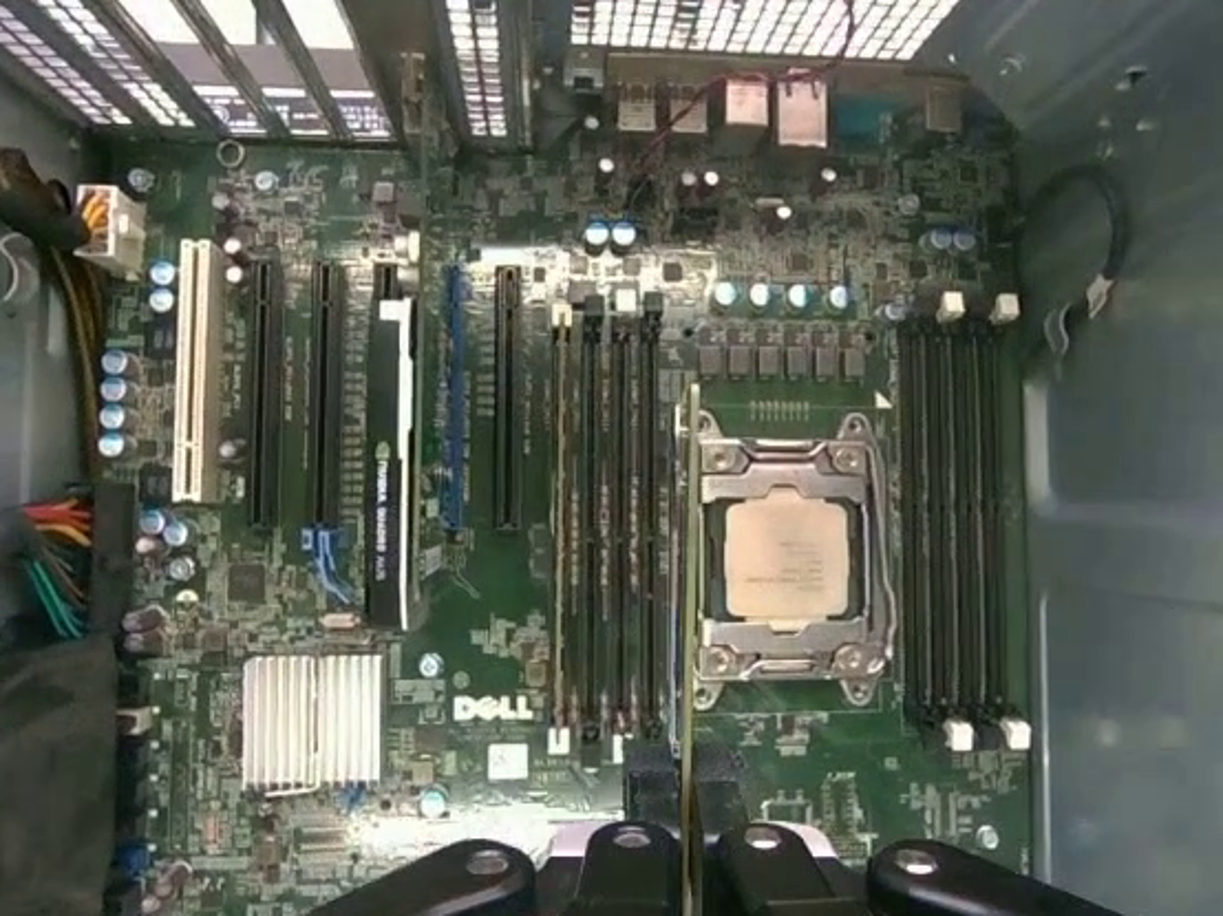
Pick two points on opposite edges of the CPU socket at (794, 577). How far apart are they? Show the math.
Actual size ≈ 8.2 cm
Opposite edges: (794, 679), (796, 441)
Apparent size = sqrt((796 - 794)^2 + (679 - 441)^2) = 238 px
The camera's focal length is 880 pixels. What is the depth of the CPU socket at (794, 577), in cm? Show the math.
Depth = focal length * actual size / apparent size = 880 * 8.2 / 238 = 30.3 cm
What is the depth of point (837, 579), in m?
0.302
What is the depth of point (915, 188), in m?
0.321
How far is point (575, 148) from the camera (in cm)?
31.0
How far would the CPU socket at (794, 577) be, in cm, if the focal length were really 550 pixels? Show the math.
Depth = focal length * actual size / apparent size = 550 * 8.2 / 238 = 18.9 cm
